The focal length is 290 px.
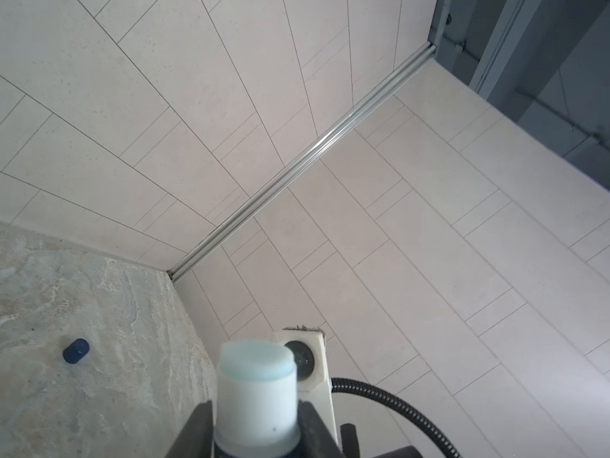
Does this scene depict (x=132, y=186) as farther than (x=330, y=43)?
No

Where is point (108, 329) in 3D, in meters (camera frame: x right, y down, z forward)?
(-0.357, 0.171, 0.456)

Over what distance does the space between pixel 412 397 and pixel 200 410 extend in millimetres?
729

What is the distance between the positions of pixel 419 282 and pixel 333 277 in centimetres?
20.3

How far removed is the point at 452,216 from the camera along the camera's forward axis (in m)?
0.784

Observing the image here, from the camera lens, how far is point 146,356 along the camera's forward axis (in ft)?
1.654

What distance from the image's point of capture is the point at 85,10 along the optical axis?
0.341m

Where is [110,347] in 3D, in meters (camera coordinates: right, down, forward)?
(-0.339, 0.193, 0.436)

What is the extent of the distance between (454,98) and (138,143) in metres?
0.801

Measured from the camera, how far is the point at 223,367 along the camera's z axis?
7.1 centimetres

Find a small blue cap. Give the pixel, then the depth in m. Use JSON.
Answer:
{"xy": [75, 350], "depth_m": 0.351}

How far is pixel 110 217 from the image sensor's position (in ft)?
1.851

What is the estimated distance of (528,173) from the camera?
0.787 metres

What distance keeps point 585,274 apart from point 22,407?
100.6cm

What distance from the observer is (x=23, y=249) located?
39.9 cm

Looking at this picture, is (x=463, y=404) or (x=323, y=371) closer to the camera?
(x=323, y=371)

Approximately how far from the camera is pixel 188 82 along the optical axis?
1.637ft

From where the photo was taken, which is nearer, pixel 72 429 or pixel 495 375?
pixel 72 429

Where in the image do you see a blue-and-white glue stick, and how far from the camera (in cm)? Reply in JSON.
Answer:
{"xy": [256, 392], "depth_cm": 6.7}
